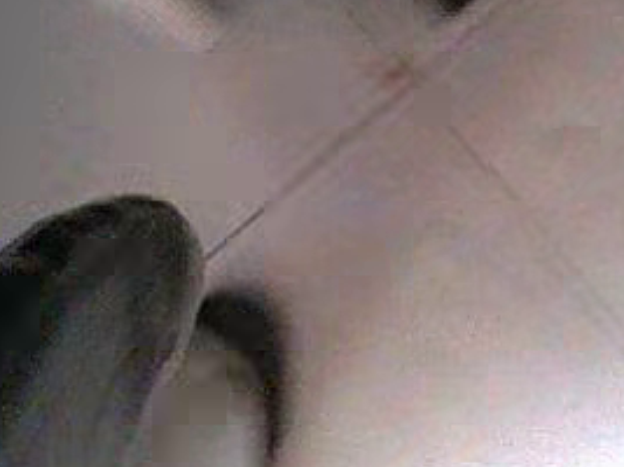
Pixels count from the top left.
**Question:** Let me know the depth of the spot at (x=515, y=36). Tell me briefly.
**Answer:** Roughly 60.8 cm from the viewpoint.

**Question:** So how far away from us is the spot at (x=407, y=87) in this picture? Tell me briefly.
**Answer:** Maybe 61.8 cm.

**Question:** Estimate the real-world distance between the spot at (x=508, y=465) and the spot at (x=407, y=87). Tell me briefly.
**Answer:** Close to 25.7 cm.

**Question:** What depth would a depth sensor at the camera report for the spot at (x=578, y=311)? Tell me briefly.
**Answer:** The spot at (x=578, y=311) sits about 61.2 cm away.

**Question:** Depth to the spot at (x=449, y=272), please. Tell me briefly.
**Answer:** Approximately 62.1 cm.

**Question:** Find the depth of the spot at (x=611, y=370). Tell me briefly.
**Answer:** About 61.1 cm.

